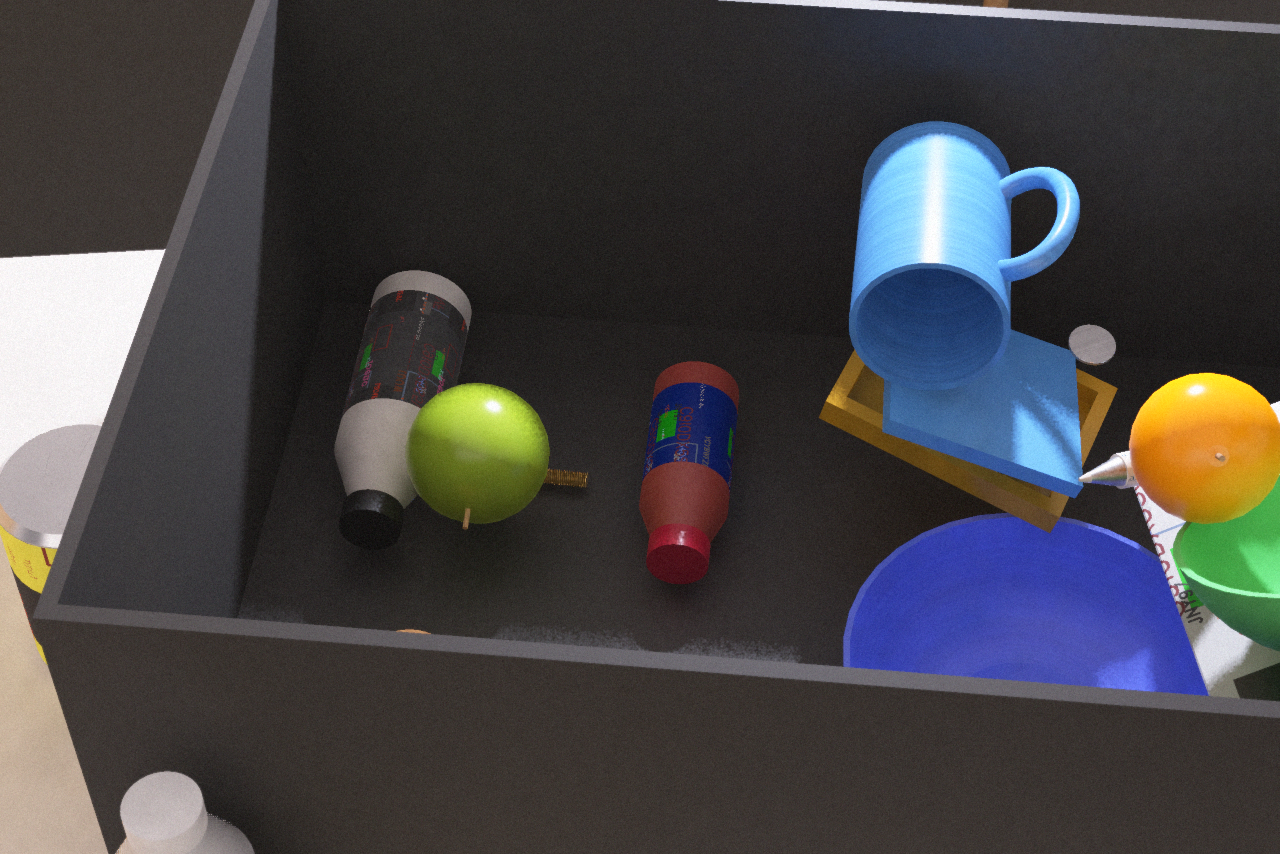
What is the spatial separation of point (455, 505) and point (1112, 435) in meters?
0.35

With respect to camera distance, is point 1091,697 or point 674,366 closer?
point 1091,697

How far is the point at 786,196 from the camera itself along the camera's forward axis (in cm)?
113.9

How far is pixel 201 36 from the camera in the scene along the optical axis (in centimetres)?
291.3

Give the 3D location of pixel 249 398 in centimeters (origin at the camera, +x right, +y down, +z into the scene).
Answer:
(-18.7, -1.4, 107.0)

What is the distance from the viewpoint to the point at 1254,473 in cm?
89.4

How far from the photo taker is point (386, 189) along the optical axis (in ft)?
3.81

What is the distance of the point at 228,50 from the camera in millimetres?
2893

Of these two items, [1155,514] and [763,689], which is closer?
[763,689]

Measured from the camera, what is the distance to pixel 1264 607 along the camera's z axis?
0.85 m

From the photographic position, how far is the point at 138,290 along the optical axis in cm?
123.7

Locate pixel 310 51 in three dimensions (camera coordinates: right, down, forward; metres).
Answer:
(-0.163, -0.185, 1.101)

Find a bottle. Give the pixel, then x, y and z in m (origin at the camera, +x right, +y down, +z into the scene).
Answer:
(688, 468), at (0.024, 0.020, 1.084)

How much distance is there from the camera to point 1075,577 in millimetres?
1057

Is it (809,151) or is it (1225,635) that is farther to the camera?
(809,151)

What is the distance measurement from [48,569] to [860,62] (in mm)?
446

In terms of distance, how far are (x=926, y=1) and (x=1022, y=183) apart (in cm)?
199.1

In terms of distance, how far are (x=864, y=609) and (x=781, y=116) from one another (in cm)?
25.2
